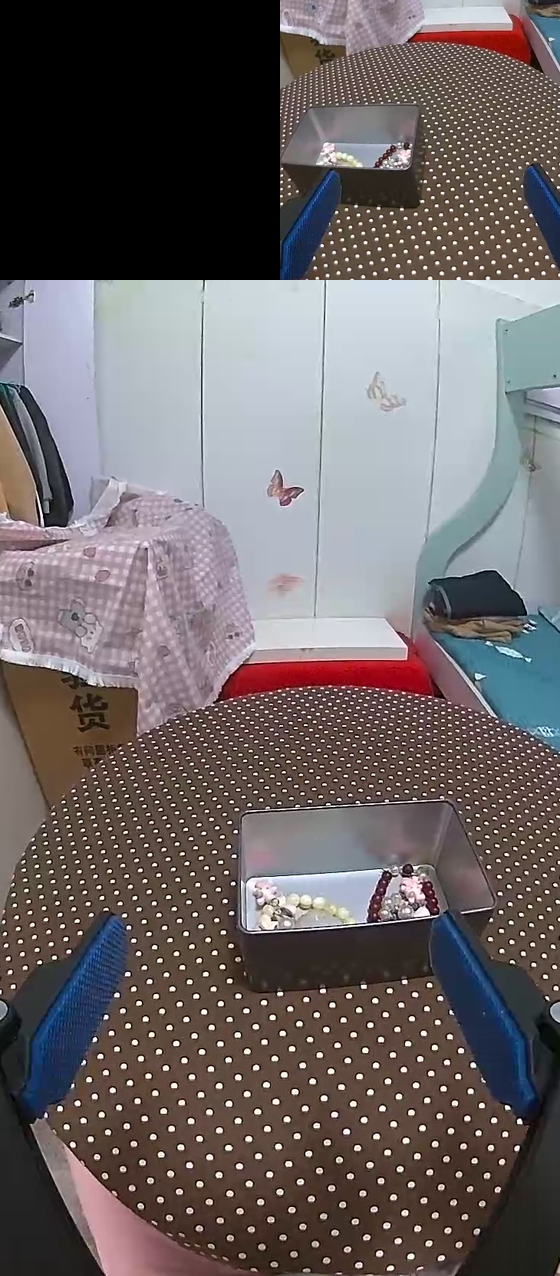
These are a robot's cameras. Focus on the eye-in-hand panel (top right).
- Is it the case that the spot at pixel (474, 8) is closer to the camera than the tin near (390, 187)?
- Nope
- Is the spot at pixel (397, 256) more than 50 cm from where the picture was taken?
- Nope
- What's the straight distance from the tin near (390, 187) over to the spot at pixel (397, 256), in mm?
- 70 mm
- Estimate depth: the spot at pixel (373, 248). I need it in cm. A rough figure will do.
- 26 cm
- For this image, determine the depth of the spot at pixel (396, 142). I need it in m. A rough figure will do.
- 0.35 m
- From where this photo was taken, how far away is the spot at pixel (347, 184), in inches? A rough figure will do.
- 11 in
